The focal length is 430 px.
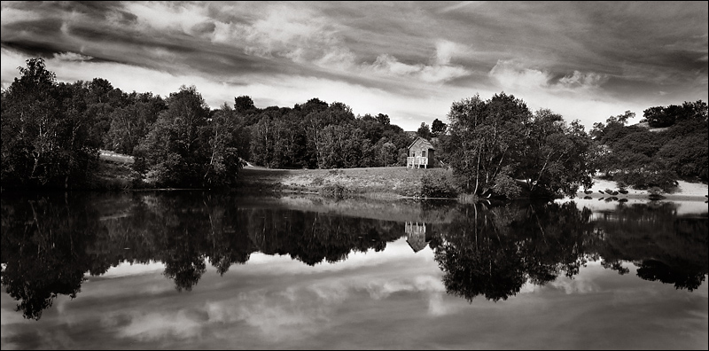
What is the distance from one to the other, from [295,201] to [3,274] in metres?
27.4

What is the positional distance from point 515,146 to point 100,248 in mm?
38910

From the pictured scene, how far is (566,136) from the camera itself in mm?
49094

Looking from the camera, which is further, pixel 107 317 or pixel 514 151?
pixel 514 151

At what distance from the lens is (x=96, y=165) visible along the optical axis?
4159 cm

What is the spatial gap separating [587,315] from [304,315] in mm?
5538

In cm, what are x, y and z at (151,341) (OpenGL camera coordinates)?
(-313, -257, -669)

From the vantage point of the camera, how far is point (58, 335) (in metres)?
6.84

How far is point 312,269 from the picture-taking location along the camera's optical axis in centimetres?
1239

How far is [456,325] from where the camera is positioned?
7.67 meters

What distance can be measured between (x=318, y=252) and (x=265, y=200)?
23526 mm

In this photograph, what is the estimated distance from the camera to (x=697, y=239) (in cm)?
1870

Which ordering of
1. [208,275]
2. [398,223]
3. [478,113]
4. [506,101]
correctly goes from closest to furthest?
1. [208,275]
2. [398,223]
3. [478,113]
4. [506,101]

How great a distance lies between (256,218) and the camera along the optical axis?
23797 mm

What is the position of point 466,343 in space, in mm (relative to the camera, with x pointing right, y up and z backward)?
(1765, -2644, -6824)

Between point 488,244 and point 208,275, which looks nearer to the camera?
point 208,275

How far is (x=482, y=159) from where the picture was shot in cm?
4294

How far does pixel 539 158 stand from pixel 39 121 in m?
49.3

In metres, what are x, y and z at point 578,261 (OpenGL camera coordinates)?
(7.29, -2.81, -14.12)

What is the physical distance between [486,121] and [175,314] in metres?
39.3

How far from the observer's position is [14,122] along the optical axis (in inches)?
1401

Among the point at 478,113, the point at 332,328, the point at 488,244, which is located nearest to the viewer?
the point at 332,328
